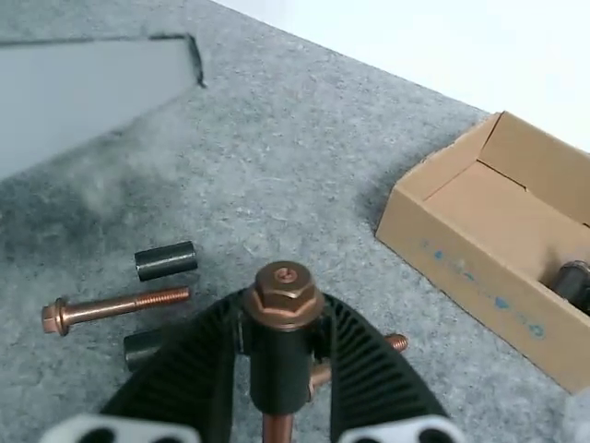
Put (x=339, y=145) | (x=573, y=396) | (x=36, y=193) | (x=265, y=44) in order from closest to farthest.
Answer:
(x=573, y=396), (x=36, y=193), (x=339, y=145), (x=265, y=44)

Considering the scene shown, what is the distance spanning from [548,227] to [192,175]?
0.282 metres

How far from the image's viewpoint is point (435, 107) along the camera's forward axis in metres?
0.440

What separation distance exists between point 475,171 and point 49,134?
354mm

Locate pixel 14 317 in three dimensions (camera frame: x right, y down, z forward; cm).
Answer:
(-15.7, 5.2, 22.4)

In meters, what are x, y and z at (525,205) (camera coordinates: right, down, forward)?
(0.183, -0.014, 0.347)

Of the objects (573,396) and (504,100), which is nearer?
(573,396)

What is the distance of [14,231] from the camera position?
0.261 metres

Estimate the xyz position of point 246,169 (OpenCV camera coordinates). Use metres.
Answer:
(-0.047, -0.042, 0.332)

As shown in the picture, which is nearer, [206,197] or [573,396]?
[573,396]

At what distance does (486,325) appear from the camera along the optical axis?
0.261 meters

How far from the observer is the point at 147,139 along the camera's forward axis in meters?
0.340

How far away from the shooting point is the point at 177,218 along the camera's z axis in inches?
11.30

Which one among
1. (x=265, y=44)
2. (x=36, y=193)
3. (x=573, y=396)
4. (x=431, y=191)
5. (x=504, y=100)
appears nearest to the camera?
(x=573, y=396)

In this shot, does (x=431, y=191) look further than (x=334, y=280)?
Yes

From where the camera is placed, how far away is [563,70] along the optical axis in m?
0.391

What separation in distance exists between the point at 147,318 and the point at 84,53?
0.595 feet

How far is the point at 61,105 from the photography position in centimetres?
7.8

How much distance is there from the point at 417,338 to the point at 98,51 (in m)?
0.224

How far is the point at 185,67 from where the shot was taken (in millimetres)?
109

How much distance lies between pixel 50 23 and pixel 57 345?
40.0 centimetres

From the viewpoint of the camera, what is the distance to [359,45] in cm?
48.3

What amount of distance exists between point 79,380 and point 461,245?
218 millimetres
